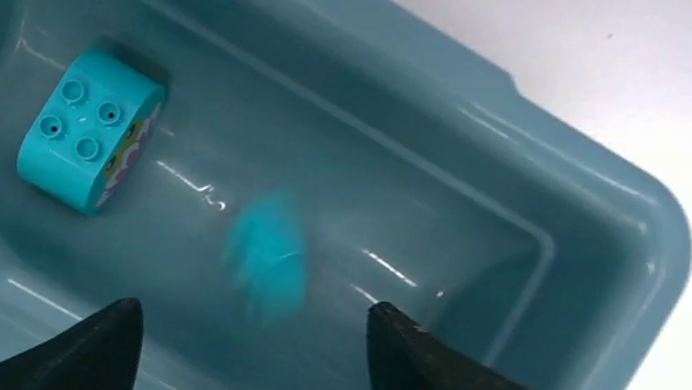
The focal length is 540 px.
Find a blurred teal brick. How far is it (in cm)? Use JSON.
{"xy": [268, 268], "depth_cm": 23.5}
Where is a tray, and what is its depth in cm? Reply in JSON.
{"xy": [578, 174], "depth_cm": 16.3}
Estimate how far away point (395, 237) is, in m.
0.231
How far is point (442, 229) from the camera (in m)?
0.222
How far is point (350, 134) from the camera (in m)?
0.209
